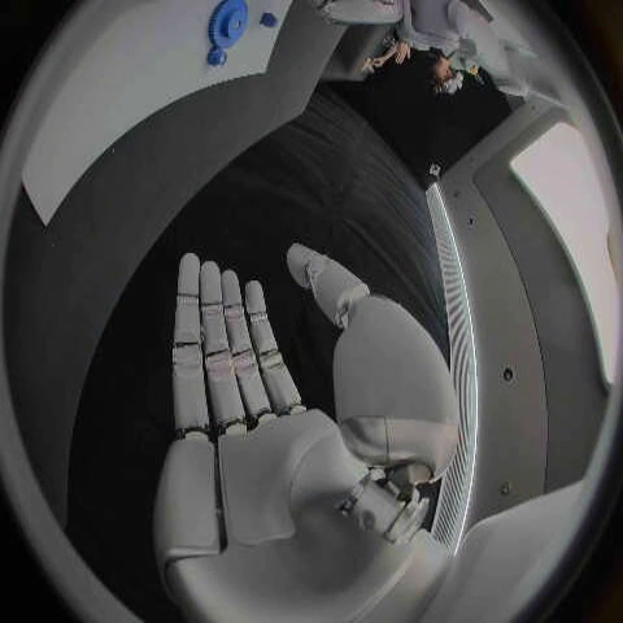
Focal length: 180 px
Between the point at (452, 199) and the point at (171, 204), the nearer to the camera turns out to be the point at (171, 204).
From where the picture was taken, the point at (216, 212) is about 0.60 m away.
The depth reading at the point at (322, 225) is 0.86 m.
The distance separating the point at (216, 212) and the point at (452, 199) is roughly 2.84 m.
